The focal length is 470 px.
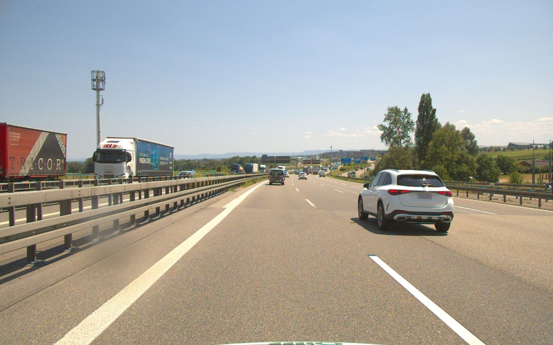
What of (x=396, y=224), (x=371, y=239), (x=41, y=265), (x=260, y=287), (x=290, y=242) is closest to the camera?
(x=260, y=287)

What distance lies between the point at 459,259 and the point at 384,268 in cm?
186

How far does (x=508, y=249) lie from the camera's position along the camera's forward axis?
974 centimetres

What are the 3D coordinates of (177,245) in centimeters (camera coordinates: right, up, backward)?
(-208, -147, -940)

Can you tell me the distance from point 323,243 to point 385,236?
2134mm

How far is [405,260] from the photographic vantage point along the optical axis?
8.22 m

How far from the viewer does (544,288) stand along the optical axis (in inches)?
252

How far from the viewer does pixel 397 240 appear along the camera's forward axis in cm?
1073

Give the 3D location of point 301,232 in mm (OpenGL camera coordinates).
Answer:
(510, -1529, -11833)

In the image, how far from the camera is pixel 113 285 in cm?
614

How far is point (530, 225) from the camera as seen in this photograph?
1471 cm

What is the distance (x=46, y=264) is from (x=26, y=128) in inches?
1040

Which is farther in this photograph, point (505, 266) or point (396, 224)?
point (396, 224)

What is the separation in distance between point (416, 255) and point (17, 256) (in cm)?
715

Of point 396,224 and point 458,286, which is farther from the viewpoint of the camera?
point 396,224

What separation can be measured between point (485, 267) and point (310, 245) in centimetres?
343

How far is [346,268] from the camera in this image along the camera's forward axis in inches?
291

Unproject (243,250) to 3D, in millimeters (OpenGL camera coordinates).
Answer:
(-731, -1487, -8984)

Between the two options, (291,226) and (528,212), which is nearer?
(291,226)

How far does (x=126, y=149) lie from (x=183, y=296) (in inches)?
1374

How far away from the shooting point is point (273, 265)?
7627 millimetres

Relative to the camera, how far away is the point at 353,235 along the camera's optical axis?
11441 mm

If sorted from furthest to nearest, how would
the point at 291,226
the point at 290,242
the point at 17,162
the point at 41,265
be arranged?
the point at 17,162 > the point at 291,226 > the point at 290,242 > the point at 41,265
